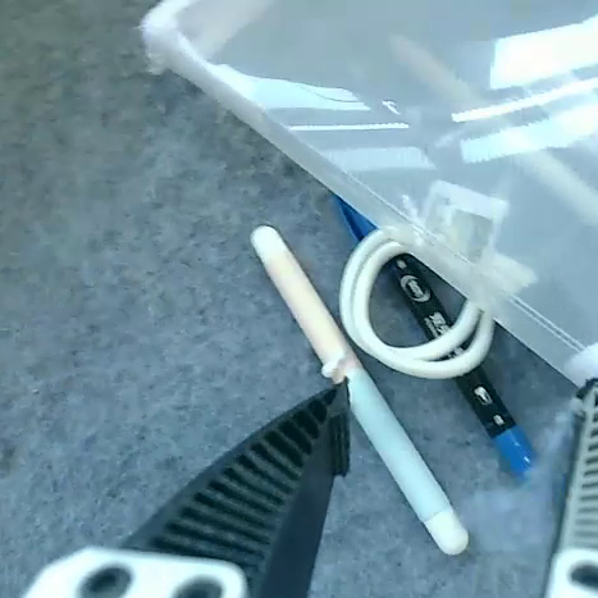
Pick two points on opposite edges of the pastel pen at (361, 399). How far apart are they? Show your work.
True size ≈ 13.9 cm
Edge pixels: (254, 230), (459, 552)
Size in the image = √((459 − 254)² + (552 − 230)²) = 382 px
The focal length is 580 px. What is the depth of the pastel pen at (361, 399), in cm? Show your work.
Distance from the camera = focal length × true size / size in the image = 580 × 13.9 / 382 = 21.1 cm
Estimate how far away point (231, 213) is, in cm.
24.7
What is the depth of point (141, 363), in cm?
24.5
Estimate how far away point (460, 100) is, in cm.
21.5
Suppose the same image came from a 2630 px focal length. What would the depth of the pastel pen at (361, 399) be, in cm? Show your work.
Distance from the camera = focal length × true size / size in the image = 2630 × 13.9 / 382 = 95.7 cm
